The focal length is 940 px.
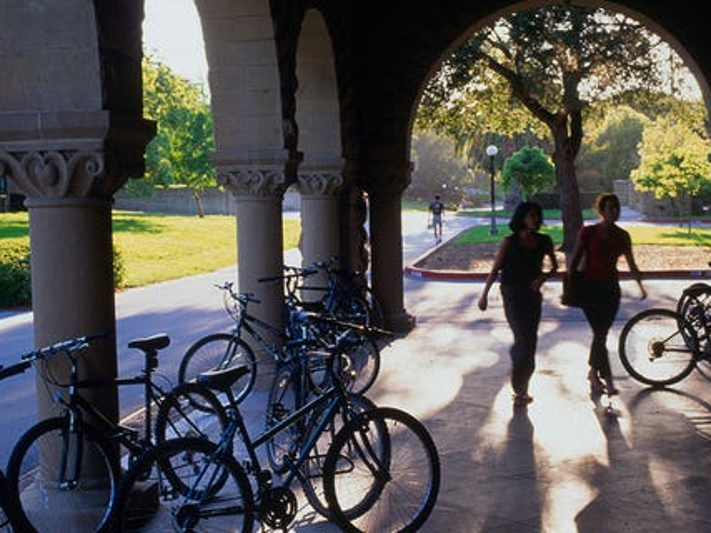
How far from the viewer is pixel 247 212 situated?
327 inches

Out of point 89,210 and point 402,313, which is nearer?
point 89,210

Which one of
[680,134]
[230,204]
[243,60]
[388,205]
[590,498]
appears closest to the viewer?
[590,498]

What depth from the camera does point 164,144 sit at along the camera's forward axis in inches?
1955

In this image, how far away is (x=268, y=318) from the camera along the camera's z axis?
27.8 ft

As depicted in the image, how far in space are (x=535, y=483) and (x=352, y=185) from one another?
6531mm

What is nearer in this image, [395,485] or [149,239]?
[395,485]

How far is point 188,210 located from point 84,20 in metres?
50.0

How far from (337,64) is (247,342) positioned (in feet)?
11.8

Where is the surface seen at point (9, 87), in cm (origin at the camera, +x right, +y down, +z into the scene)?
(-166, -86, 446)

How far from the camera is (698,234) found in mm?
31317

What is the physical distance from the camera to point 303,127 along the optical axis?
1062 cm

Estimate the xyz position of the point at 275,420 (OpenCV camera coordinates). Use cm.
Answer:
(-46, 89, 538)

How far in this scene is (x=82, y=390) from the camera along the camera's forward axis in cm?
462

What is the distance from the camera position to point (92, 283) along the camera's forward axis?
462 cm

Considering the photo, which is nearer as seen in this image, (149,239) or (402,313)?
(402,313)

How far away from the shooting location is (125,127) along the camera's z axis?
457cm

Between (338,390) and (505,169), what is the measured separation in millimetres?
31740

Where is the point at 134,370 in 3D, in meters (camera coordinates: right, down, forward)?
(-2.41, 1.13, 10.16)

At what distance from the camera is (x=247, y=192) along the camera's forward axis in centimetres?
824

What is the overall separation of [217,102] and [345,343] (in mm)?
3825

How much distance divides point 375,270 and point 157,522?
24.8 ft

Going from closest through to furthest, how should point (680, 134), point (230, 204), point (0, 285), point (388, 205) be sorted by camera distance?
1. point (388, 205)
2. point (0, 285)
3. point (680, 134)
4. point (230, 204)
